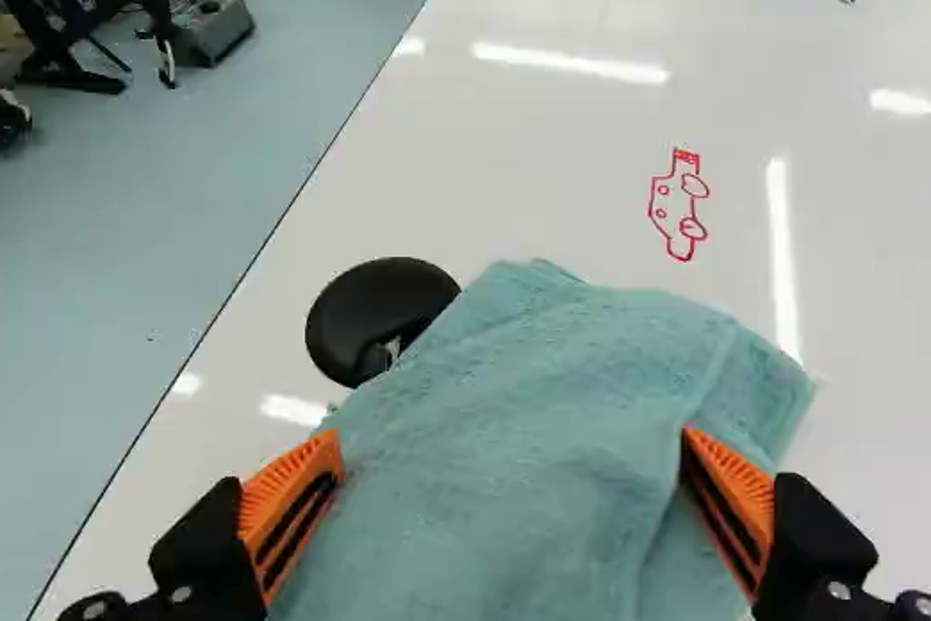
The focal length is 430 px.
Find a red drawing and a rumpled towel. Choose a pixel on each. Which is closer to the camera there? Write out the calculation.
Red drawing: at (682, 206), depth: about 28.3 cm
Rumpled towel: at (516, 527), depth: about 14.0 cm
Comparison: 14.0 < 28.3
Answer: rumpled towel
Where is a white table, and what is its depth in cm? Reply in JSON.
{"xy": [541, 150], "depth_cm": 31.0}
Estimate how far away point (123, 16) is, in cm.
208.2
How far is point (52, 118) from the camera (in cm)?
165.5
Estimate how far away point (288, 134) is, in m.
1.575
